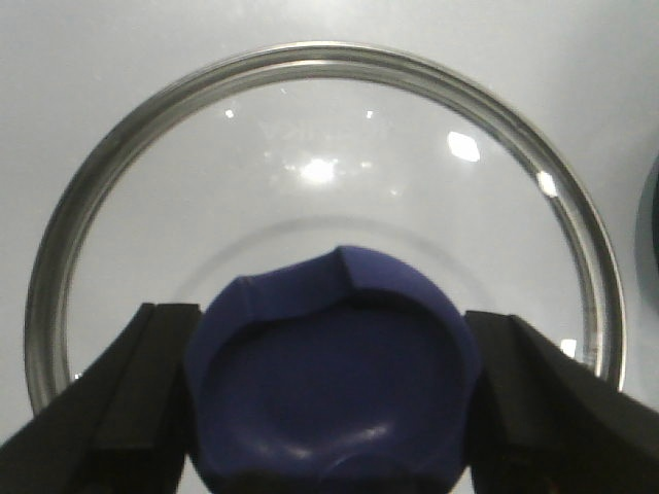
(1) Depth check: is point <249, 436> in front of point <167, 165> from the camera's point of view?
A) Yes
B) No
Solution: A) Yes
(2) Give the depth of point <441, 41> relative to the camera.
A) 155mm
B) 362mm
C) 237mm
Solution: C) 237mm
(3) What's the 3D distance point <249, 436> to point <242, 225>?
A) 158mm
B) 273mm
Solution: A) 158mm
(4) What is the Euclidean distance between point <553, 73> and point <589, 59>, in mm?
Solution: 18mm
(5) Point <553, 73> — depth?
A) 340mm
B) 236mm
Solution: B) 236mm
